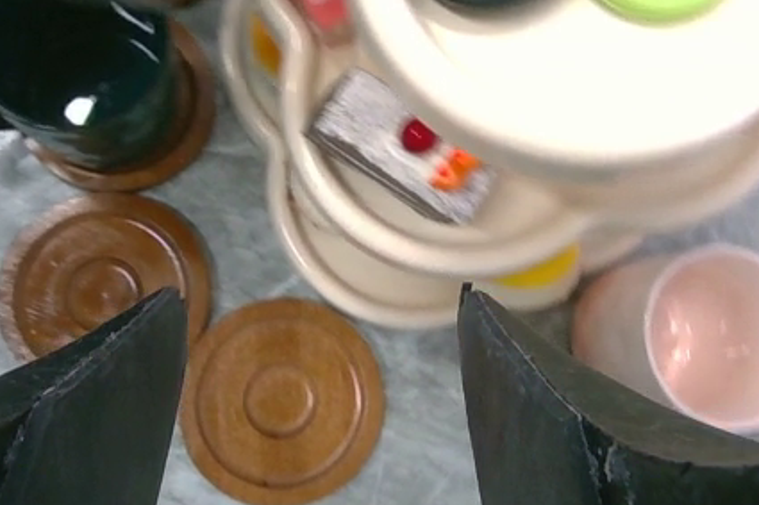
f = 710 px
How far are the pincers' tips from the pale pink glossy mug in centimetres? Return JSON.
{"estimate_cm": 32.9}
